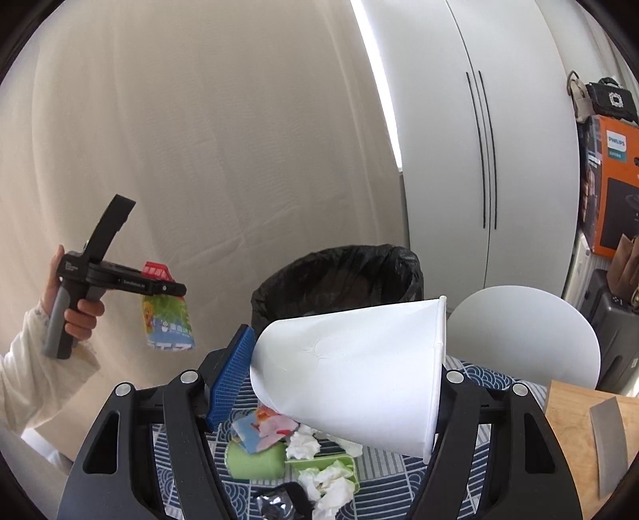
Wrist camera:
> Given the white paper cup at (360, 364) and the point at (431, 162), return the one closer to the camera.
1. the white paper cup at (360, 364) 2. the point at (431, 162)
1
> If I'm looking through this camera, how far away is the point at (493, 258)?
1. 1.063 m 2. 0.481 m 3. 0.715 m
1
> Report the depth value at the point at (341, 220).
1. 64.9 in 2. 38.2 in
2
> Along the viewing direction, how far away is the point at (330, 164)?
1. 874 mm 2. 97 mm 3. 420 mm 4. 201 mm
1
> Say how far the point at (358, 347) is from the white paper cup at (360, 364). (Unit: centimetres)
0.7 cm
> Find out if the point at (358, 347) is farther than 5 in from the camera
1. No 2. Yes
1
